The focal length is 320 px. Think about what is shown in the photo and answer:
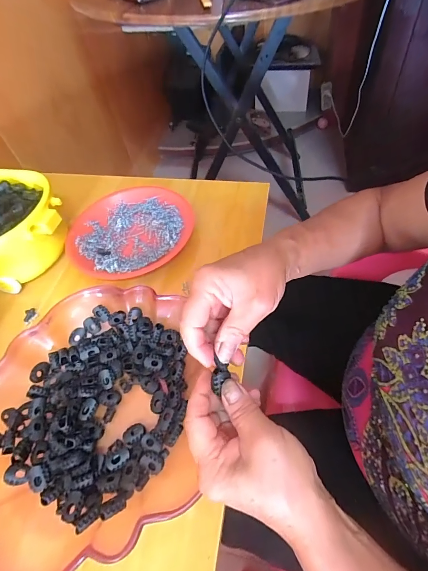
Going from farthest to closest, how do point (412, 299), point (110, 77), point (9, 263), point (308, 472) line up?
point (110, 77), point (9, 263), point (412, 299), point (308, 472)

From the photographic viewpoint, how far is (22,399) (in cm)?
37.2

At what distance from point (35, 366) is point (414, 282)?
1.330ft

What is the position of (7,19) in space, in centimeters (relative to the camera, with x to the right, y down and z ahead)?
(-66.5, -86.0, 98.3)

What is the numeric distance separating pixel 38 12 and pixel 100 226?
1000 millimetres

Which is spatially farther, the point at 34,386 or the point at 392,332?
the point at 34,386

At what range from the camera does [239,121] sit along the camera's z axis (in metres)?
0.821

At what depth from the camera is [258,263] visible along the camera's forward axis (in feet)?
0.831

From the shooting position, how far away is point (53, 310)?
40.0 centimetres

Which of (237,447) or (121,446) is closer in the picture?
(237,447)

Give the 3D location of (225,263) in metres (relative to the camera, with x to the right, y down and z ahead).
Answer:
(0.010, -0.019, 0.258)

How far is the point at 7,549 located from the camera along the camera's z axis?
28.8 cm

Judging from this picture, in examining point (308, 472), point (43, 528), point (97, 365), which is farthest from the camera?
point (97, 365)

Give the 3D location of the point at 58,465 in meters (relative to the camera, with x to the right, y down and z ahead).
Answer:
(-0.144, 0.166, 0.333)

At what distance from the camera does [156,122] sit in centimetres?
153.6

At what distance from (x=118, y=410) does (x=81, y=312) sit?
12.3 centimetres

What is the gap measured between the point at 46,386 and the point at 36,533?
131 millimetres

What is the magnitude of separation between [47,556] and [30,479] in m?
0.067

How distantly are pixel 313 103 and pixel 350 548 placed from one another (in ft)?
4.996

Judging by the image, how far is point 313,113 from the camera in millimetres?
1326

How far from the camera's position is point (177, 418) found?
34.8 cm

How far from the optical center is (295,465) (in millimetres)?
219

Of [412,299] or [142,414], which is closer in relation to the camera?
[412,299]
